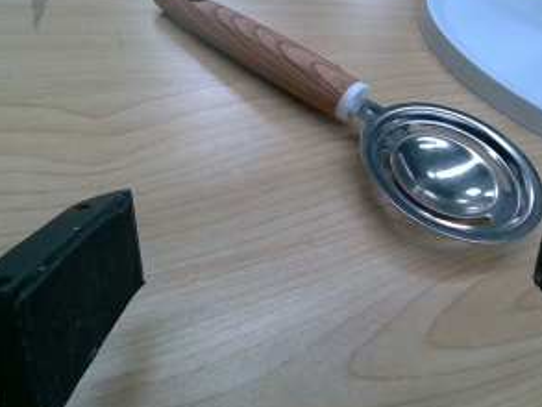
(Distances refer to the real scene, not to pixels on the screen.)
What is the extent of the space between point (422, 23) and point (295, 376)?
0.228 meters

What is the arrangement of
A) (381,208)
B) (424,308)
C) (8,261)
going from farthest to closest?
(381,208) > (424,308) > (8,261)

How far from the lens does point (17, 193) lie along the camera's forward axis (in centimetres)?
13.1

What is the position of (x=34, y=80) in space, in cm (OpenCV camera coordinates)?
(-9.4, -4.9, 16.5)

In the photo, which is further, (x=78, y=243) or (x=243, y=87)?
(x=243, y=87)

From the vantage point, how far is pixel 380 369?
0.112 meters

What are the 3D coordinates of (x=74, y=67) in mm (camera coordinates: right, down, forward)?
(-82, -57, 173)

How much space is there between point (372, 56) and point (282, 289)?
0.494 ft

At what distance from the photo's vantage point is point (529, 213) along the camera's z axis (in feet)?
0.459

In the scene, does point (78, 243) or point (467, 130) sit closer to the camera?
point (78, 243)

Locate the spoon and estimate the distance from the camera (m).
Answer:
(450, 174), 0.149 m

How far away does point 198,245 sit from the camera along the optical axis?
0.421 feet

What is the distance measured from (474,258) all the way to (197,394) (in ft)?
0.339

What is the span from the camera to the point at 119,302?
8.3 cm

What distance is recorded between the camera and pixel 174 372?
105 millimetres

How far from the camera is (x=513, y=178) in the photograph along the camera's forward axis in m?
0.154

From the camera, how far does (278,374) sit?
0.107 meters
